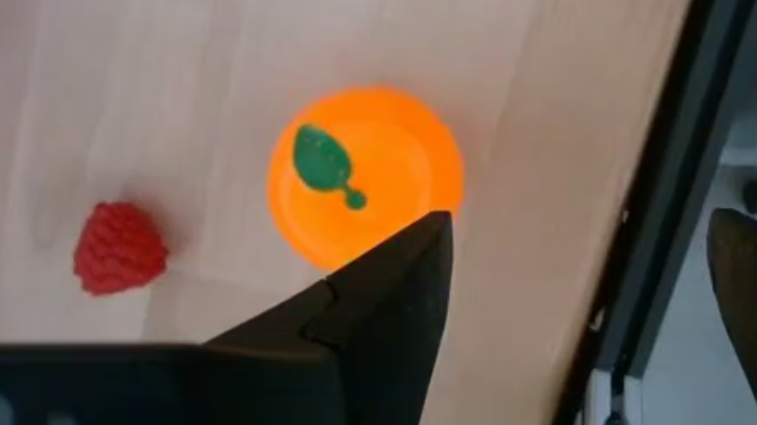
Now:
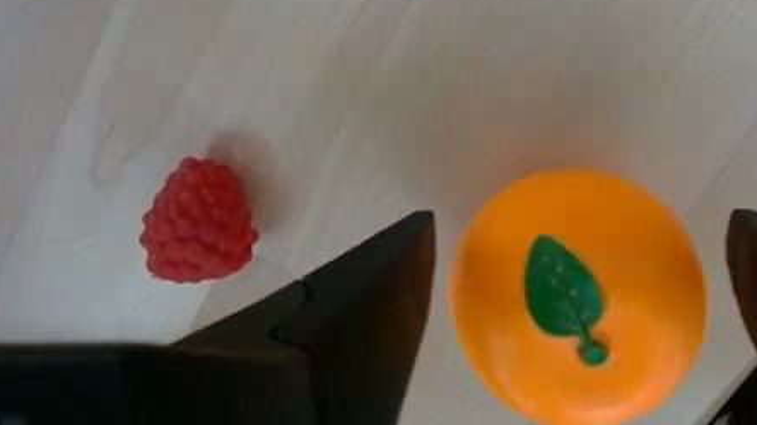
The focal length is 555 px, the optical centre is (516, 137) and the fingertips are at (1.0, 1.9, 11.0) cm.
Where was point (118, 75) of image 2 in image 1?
[35, 155]
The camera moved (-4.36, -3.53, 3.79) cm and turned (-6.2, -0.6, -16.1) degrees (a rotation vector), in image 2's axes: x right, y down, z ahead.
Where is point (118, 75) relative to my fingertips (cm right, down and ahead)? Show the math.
Match in image 1: (35, 155)
Lens distortion: small
Corrected for the turn = (35, 155) rotated by (6.2, 0.6, 16.1) degrees = (60, -39)
Disparity in y = -39 − 75 = -114 px
Pixels from centre = -39 − 137 = -176 px
Depth = (focal length × move down − pixels from centre × move ahead) / disparity = (555 × (-3.53) − (-176) × 3.79) / (-114) = (-1959.15 − (-667.04)) / (-114) = -1292.11 / (-114) = 11.3 cm
Right of the camera = (x − centre x) × depth / focal length = (118 − 516) × 11.3 / 555 = -8.1 cm
Down from the camera = (y − centre y) × depth / focal length = (75 − 137) × 11.3 / 555 = -1.3 cm
Offset = (right, down, depth) − fingertips = (-8.1, -1.3, 11.3) − (1.0, 1.9, 11.0) = (-9.1, -3.2, 0.3) cm
Between the fingers? no
